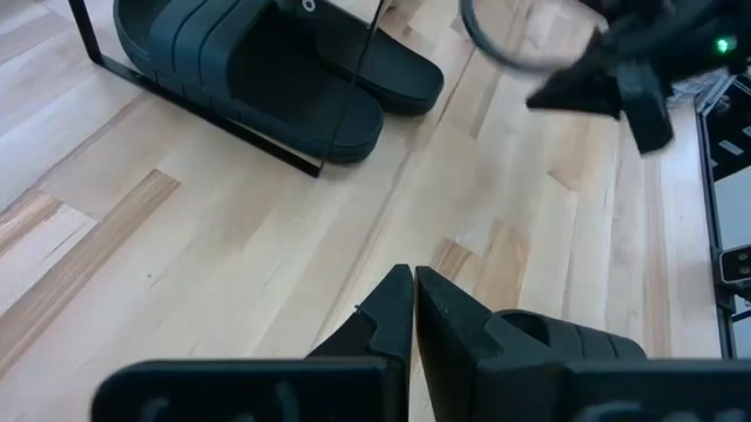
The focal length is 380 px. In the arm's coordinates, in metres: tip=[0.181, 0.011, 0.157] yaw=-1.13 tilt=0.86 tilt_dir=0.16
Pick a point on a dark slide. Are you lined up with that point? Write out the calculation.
Dark slide: pixel (209, 47)
Where the gripper would land if lowered vertically: (313, 354)
Error right in the picture ≈ -0.101 m
Error up in the picture ≈ 0.199 m
Picture right, in the arm's axes = (cos(yaw), sin(yaw)) = (cos(-1.13), sin(-1.13)) = (0.427, -0.904)
Picture up, in the arm's axes = (-sin(yaw), cos(yaw)) = (0.904, 0.427)
Move = error right * picture right + error up * picture up = -0.101 * (0.427, -0.904) + 0.199 * (0.904, 0.427) = (0.137, 0.176) m
New position = tip + move = (0.181, 0.011) + (0.137, 0.176) = (0.318, 0.187) m
Distance to move = sqrt(0.137^2 + 0.176^2) = 0.223 m
Lined up (within 0.02 m)? 0.223 >= 0.02, so no
